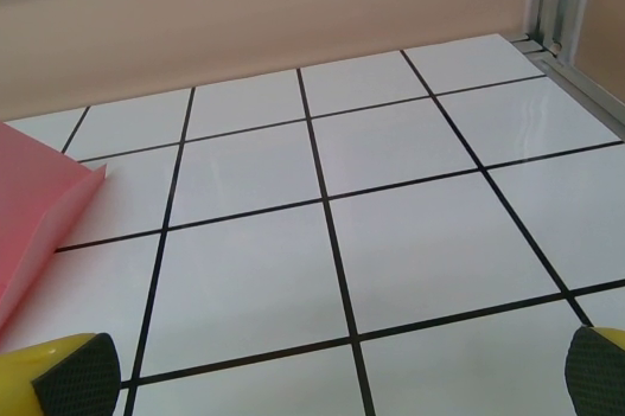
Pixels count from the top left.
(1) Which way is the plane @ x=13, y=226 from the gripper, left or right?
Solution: Left, no doubt.
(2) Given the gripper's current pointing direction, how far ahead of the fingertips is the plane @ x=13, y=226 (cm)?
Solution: Looks like 16.4 cm.
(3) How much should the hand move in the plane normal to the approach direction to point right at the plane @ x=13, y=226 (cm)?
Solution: Shift 19.1 cm to the left and 7.2 cm down.
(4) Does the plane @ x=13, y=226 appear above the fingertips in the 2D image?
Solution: Yes.
